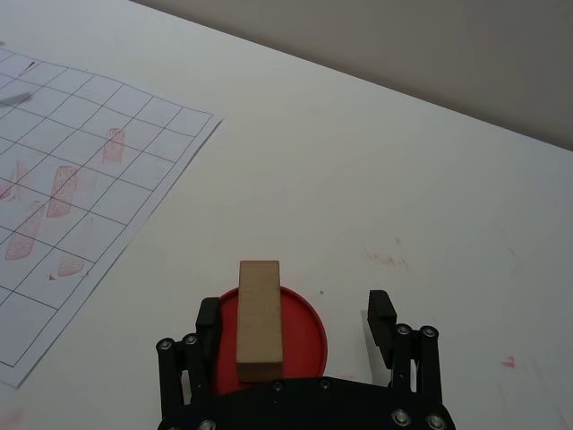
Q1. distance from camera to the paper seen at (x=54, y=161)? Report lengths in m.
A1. Looks like 0.24 m.

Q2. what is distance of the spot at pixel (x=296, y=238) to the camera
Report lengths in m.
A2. Estimated at 0.22 m.

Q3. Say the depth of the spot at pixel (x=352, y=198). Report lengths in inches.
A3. 10 in from the camera.

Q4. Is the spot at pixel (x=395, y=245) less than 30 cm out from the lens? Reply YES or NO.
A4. YES.

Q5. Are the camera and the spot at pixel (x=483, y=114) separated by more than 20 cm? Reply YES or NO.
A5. YES.

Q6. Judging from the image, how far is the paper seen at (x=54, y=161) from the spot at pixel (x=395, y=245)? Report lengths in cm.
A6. 24 cm

